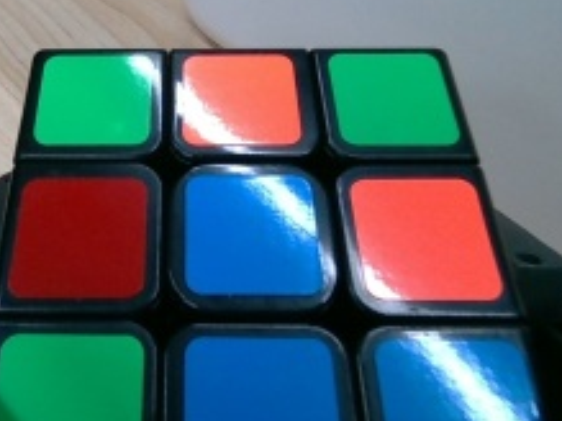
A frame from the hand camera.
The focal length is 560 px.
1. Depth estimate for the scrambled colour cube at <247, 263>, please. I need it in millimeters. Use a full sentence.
The scrambled colour cube at <247, 263> has a depth from the camera of 67 millimeters.
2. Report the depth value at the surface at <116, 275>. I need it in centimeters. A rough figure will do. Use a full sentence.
The z-distance from the camera to the surface at <116, 275> is 6 centimeters.
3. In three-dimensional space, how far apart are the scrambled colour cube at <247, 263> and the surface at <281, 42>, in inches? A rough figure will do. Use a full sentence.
The distance of the scrambled colour cube at <247, 263> from the surface at <281, 42> is about 6 inches.
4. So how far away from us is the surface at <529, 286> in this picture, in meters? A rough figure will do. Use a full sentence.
The camera is separated from the surface at <529, 286> by 0.08 meters.
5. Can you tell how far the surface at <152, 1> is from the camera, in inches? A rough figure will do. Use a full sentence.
Seen from the camera, the surface at <152, 1> lies at a depth of 10 inches.
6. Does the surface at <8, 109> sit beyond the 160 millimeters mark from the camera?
Yes.
